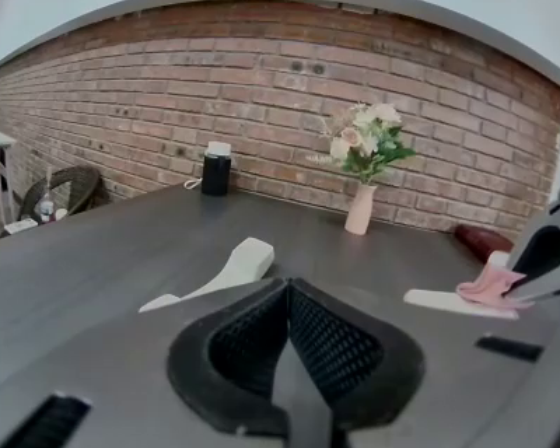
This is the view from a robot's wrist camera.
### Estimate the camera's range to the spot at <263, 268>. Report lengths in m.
Somewhere near 0.307 m.

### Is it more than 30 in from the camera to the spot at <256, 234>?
no

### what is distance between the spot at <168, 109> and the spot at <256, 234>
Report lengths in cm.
Roughly 62.5 cm in a straight line.

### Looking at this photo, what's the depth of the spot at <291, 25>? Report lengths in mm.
The spot at <291, 25> sits about 485 mm away.

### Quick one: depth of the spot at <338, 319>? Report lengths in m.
Depth: 0.078 m.

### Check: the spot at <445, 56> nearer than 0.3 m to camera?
no

